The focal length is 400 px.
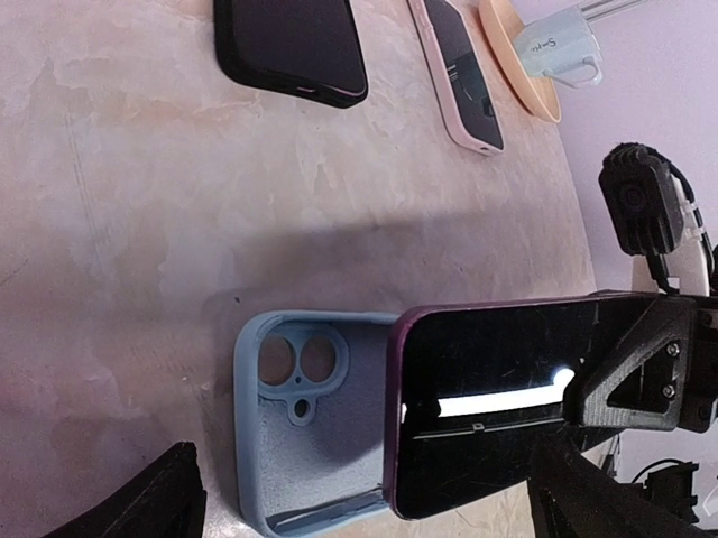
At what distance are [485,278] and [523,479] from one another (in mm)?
141

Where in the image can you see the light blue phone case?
(294,432)

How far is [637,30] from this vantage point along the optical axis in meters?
0.49

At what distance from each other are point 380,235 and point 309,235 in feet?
0.14

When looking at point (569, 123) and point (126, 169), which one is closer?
point (126, 169)

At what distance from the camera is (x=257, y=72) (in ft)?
0.42

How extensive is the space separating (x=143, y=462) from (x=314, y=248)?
94 millimetres

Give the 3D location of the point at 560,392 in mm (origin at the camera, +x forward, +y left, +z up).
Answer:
(131, -75, -46)

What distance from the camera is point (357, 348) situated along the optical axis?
5.78 inches

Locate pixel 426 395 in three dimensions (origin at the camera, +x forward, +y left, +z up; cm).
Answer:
(10.7, -1.9, -3.5)

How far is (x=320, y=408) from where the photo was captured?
0.13 meters

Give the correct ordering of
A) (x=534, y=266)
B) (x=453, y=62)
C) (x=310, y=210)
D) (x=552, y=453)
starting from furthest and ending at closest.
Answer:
(x=534, y=266) > (x=453, y=62) > (x=310, y=210) > (x=552, y=453)

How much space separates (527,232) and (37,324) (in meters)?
0.34

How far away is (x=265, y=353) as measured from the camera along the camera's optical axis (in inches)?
4.82

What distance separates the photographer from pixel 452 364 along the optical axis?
110 millimetres

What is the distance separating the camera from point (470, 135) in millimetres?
246

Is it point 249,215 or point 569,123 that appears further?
point 569,123

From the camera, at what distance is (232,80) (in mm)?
132
